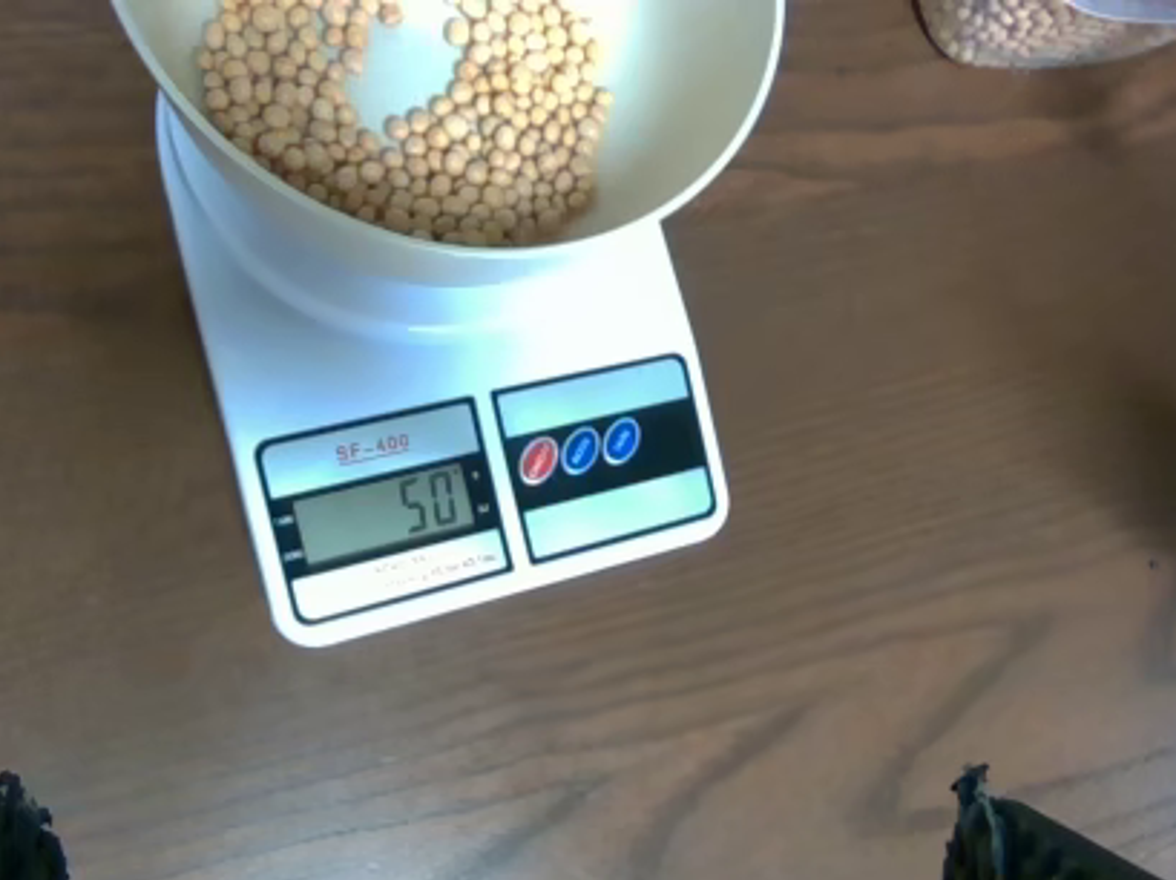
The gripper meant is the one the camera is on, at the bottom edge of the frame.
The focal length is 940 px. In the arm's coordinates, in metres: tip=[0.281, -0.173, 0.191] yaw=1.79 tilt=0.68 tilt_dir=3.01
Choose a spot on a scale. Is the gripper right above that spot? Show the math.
Scale: pixel (472, 435)
Going straight down, the gripper lands at: (328, 738)
Error right in the picture ≈ 0.038 m
Error up in the picture ≈ 0.092 m
Picture right, in the arm's axes = (cos(yaw), sin(yaw)) = (cos(1.79), sin(1.79)) = (-0.217, 0.976)
Picture up, in the arm's axes = (-sin(yaw), cos(yaw)) = (-0.976, -0.217)
Move = error right * picture right + error up * picture up = 0.038 * (-0.217, 0.976) + 0.092 * (-0.976, -0.217) = (-0.098, 0.017) m
Goal = tip + move = (0.281, -0.173) + (-0.098, 0.017) = (0.183, -0.156) m
Distance to move = sqrt((-0.098)^2 + 0.017^2) = 0.099 m
Lined up (within 0.02 m)? 0.099 >= 0.02, so no
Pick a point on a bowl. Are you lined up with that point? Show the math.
Bowl: pixel (688, 47)
Going straight down, the gripper lands at: (328, 738)
Error right in the picture ≈ 0.084 m
Error up in the picture ≈ 0.191 m
Picture right, in the arm's axes = (cos(yaw), sin(yaw)) = (cos(1.79), sin(1.79)) = (-0.217, 0.976)
Picture up, in the arm's axes = (-sin(yaw), cos(yaw)) = (-0.976, -0.217)
Move = error right * picture right + error up * picture up = 0.084 * (-0.217, 0.976) + 0.191 * (-0.976, -0.217) = (-0.205, 0.041) m
Goal = tip + move = (0.281, -0.173) + (-0.205, 0.041) = (0.076, -0.132) m
Distance to move = sqrt((-0.205)^2 + 0.041^2) = 0.209 m
Lined up (within 0.02 m)? 0.209 >= 0.02, so no
